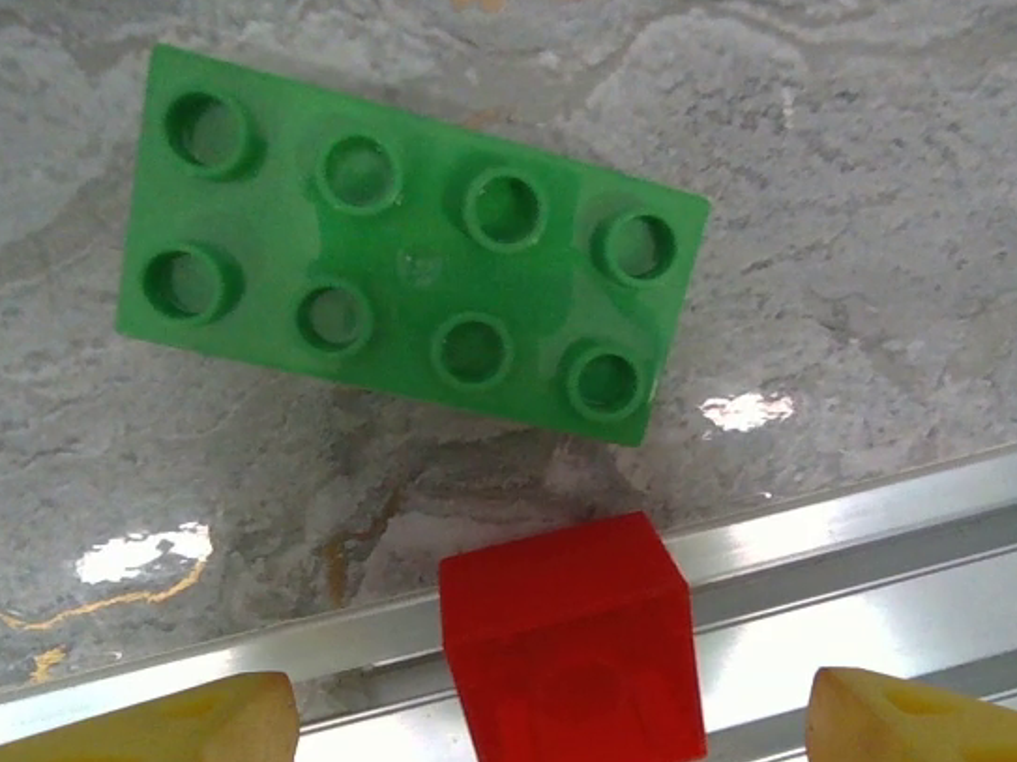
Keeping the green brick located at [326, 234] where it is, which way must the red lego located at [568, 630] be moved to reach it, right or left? left
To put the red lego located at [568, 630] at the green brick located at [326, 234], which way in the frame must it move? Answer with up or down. up
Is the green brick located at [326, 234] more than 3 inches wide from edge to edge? nope
